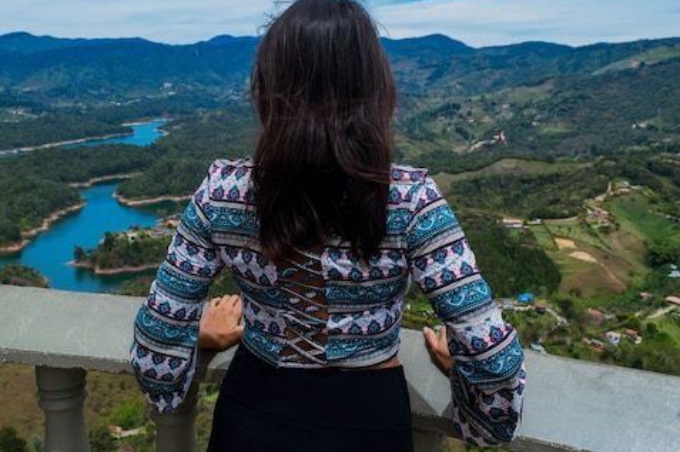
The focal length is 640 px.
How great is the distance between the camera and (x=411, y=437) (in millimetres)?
1016

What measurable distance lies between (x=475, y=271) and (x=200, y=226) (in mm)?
414

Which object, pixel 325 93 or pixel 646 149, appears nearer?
pixel 325 93

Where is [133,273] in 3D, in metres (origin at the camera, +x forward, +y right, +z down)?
(33.59, -11.07, 2.52)

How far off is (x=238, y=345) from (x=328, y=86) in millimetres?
495

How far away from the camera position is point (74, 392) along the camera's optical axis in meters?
1.27

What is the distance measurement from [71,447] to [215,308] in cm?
46

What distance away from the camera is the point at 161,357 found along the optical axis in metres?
1.04

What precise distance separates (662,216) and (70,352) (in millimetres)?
46054

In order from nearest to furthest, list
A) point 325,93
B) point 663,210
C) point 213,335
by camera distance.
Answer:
point 325,93
point 213,335
point 663,210

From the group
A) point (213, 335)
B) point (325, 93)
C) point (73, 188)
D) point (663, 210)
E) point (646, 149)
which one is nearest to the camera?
point (325, 93)

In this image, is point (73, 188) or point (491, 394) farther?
point (73, 188)

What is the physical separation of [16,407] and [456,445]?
11.4 m

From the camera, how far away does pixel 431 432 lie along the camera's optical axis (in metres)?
1.12

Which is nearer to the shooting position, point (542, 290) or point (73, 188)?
point (542, 290)

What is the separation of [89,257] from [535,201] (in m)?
31.9

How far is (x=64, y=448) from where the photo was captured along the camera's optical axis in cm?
129

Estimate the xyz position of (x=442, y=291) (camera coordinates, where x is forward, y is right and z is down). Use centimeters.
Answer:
(90, 14, 9)

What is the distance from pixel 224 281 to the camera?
21933 mm

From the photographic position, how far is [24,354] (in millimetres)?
1185

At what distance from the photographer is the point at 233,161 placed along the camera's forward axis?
0.99 meters

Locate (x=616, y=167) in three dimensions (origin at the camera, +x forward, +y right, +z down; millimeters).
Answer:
(51426, 21562, -4588)

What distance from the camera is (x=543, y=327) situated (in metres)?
24.6
